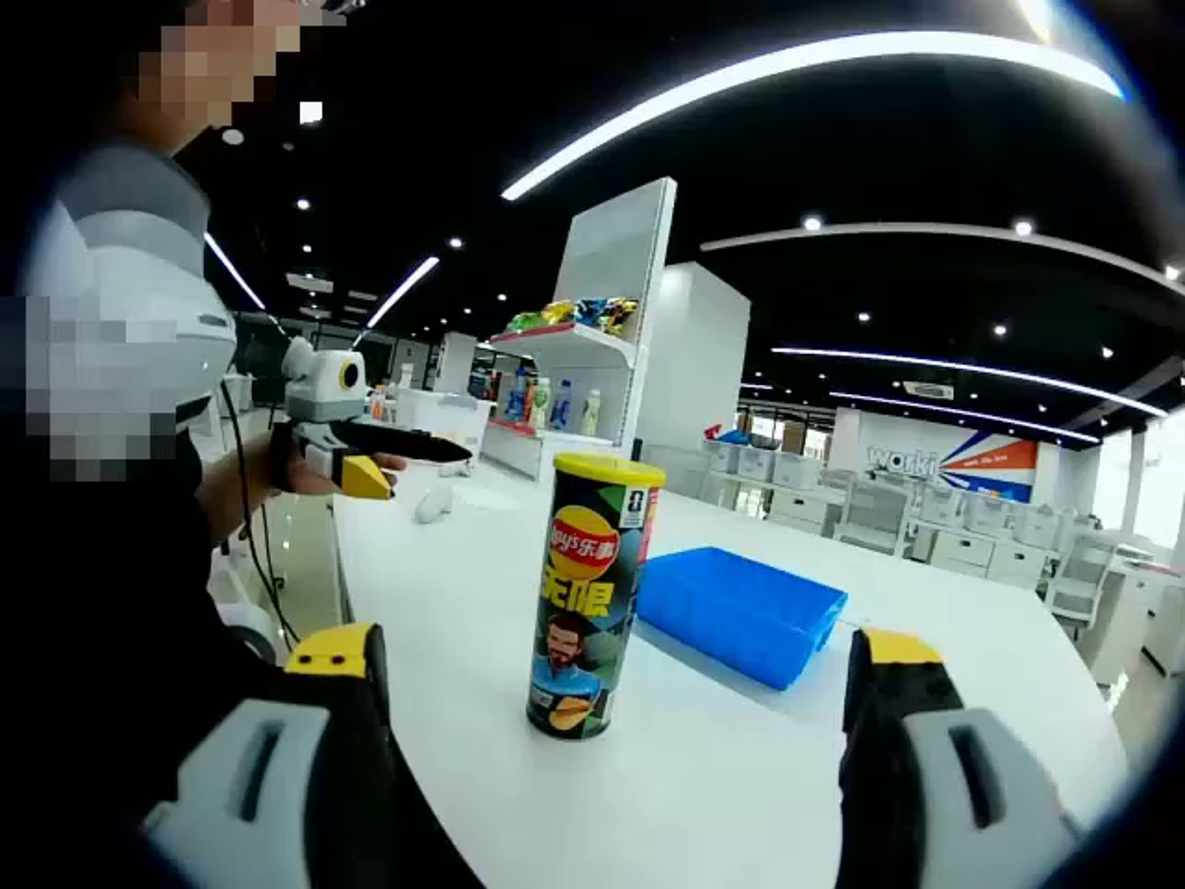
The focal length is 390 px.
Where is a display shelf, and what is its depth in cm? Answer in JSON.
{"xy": [574, 362], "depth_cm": 161.7}
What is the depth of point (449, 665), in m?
0.28
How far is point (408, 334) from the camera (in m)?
5.66
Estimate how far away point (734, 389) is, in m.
3.83
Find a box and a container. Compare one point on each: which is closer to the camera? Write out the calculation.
Box: at (741, 612), depth: about 35.2 cm
Container: at (589, 602), depth: about 21.7 cm
Compare the depths: 21.7 < 35.2
Closer: container
